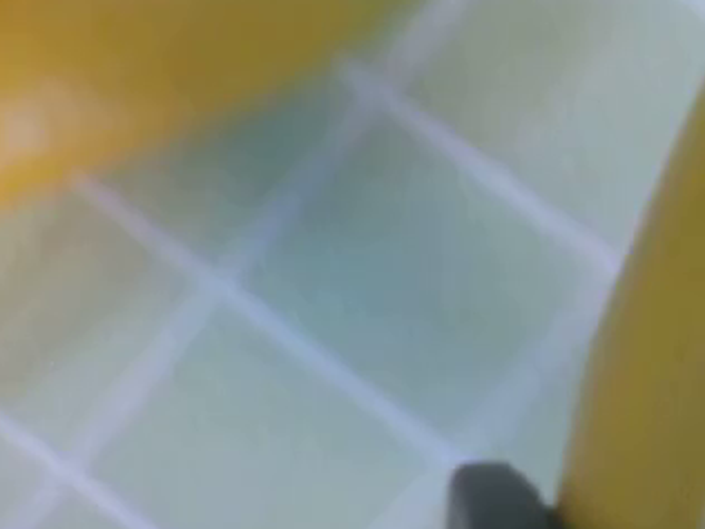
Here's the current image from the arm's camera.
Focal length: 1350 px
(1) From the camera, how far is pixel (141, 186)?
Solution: Roughly 0.213 metres from the viewpoint.
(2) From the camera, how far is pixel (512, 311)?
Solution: Roughly 0.212 metres from the viewpoint.
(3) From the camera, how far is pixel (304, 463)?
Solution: Roughly 0.213 metres from the viewpoint.
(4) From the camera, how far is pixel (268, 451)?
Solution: Roughly 0.213 metres from the viewpoint.
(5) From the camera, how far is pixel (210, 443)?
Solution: Roughly 0.213 metres from the viewpoint.
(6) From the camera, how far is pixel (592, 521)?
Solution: Roughly 0.099 metres from the viewpoint.
